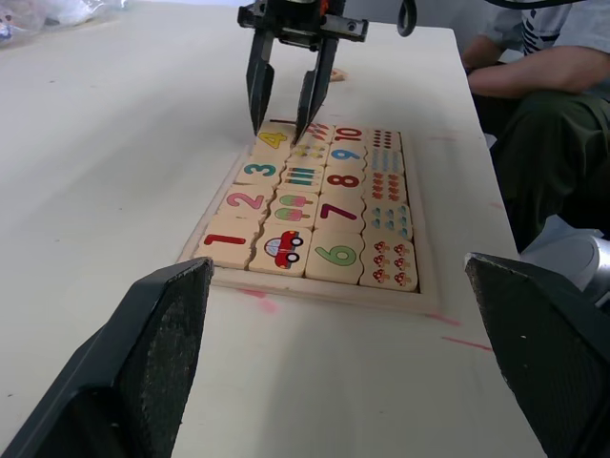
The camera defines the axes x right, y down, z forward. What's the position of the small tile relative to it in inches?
(0.6, 0.7, 7.6)

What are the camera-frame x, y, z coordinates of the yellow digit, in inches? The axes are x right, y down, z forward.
(-1.0, -2.8, 11.8)

